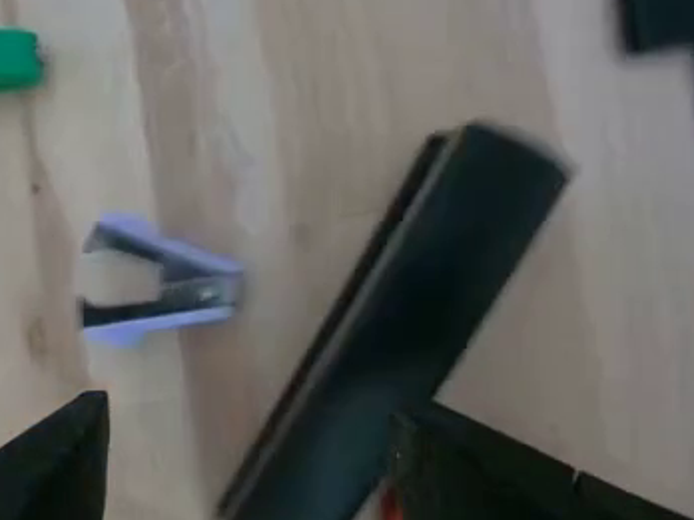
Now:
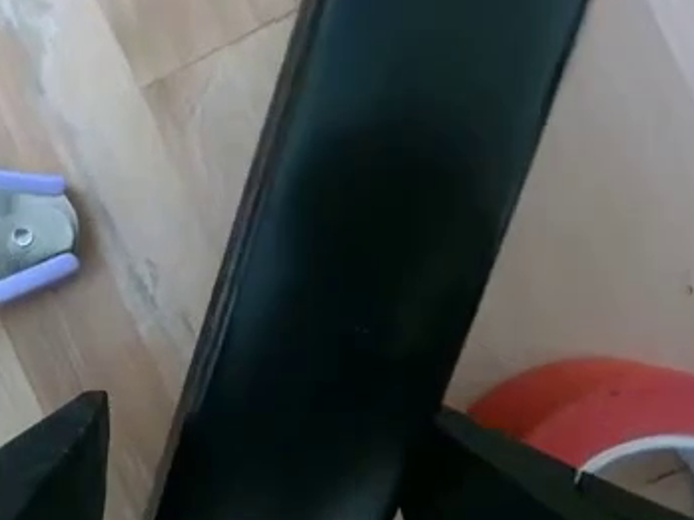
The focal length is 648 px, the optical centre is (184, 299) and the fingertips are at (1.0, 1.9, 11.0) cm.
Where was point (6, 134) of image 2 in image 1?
[208, 228]
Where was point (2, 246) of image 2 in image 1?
[198, 294]
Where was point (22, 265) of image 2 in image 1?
[204, 306]
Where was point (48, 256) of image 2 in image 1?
[219, 304]
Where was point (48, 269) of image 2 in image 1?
[217, 312]
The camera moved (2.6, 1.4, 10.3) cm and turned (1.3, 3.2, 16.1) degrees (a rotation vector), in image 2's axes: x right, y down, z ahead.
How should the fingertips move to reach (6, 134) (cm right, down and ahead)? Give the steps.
Same point in image 1: (208, 228)
Lens distortion: small
With the camera's turn undone = (208, 228) rotated by (-1.3, -3.2, -16.1) degrees = (154, 244)
Parallax in x = 154 - 6 = 148 px
Pixels from centre = 154 - 184 = -30 px
Depth = (focal length * move right - pixels from centre * move ahead) / parallax = (648 * 2.6 - (-30) * 10.3) / 148 = (1684.8 - (-309)) / 148 = 1993.8 / 148 = 13.5 cm
Right of the camera = (x - centre x) * depth / focal length = (6 - 184) * 13.5 / 648 = -3.7 cm
Down from the camera = (y - centre y) * depth / focal length = (134 - 299) * 13.5 / 648 = -3.4 cm
From the fingertips = (right, down, depth) - fingertips = (-3.7, -3.4, 13.5) - (1.0, 1.9, 11.0) = (-4.7, -5.3, 2.5) cm
Between the fingers? no
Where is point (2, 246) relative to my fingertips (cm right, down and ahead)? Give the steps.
Same point in image 1: (198, 294)
Lens distortion: small
With the camera's turn undone = (198, 294) rotated by (-1.3, -3.2, -16.1) degrees = (162, 310)
Parallax in x = 162 - 2 = 160 px
Pixels from centre = 162 - 184 = -22 px
Depth = (focal length * move right - pixels from centre * move ahead) / parallax = (648 * 2.6 - (-22) * 10.3) / 160 = (1684.8 - (-226.6)) / 160 = 1911.4 / 160 = 11.9 cm
Right of the camera = (x - centre x) * depth / focal length = (2 - 184) * 11.9 / 648 = -3.3 cm
Down from the camera = (y - centre y) * depth / focal length = (246 - 299) * 11.9 / 648 = -1.0 cm
From the fingertips = (right, down, depth) - fingertips = (-3.3, -1.0, 11.9) - (1.0, 1.9, 11.0) = (-4.3, -2.9, 0.9) cm
Between the fingers? no
